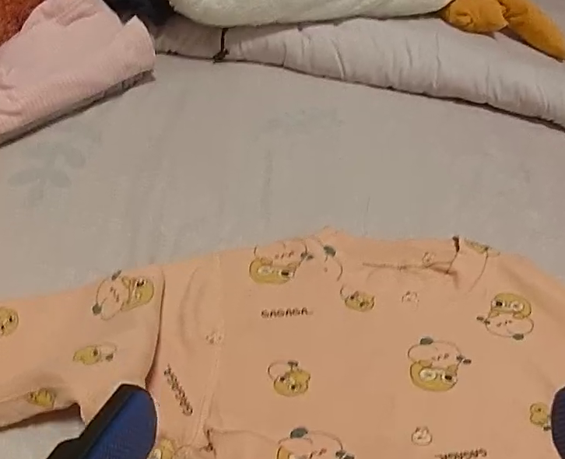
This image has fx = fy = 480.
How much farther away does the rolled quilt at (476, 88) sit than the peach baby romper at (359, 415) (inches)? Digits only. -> 12.6
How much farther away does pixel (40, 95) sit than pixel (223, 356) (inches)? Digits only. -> 6.4
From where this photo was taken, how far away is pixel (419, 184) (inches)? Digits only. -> 17.7
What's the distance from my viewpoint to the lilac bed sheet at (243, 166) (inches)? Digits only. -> 17.5
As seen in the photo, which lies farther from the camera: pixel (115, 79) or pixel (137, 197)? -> pixel (115, 79)
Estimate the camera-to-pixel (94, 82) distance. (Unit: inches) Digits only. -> 19.3
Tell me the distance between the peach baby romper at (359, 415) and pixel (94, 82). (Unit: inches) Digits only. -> 17.3
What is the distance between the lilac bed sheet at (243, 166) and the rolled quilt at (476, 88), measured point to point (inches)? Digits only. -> 13.6
